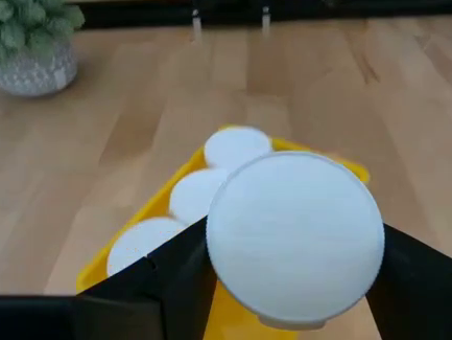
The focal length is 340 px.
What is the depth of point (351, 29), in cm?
49.3
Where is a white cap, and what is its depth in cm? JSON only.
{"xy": [295, 232], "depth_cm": 8.2}
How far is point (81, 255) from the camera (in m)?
0.245
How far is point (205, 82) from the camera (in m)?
0.405
